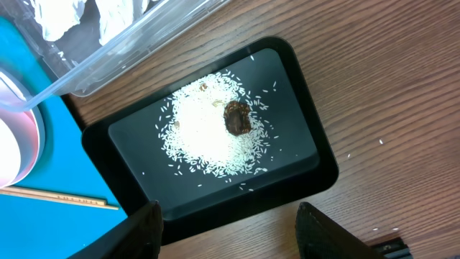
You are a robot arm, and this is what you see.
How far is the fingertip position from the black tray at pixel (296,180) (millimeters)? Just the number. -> 238
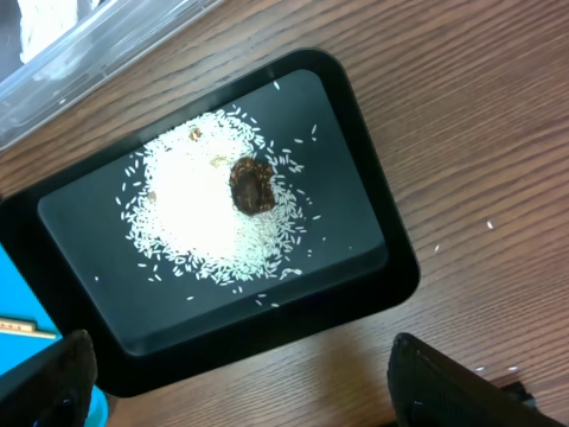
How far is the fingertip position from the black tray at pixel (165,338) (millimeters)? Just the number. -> 272
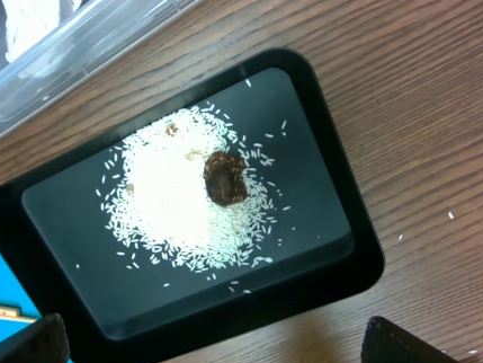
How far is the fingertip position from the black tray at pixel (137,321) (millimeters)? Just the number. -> 273
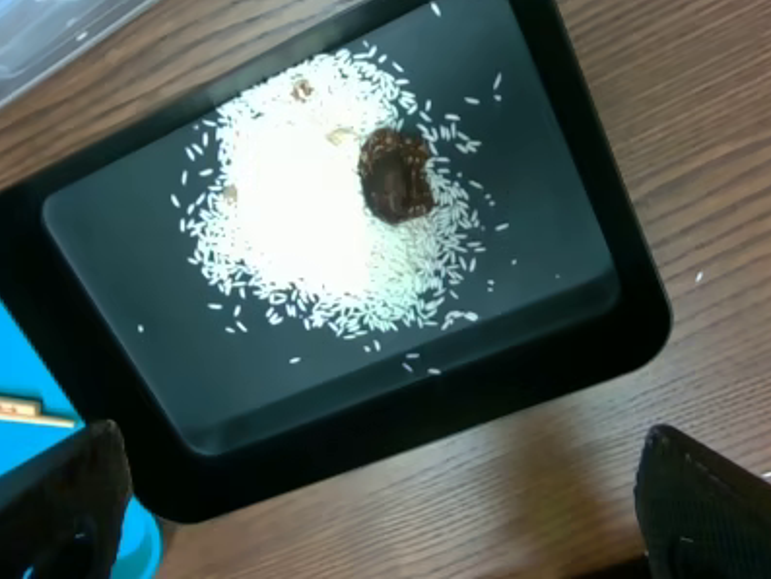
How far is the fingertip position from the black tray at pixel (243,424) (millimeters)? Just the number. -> 271
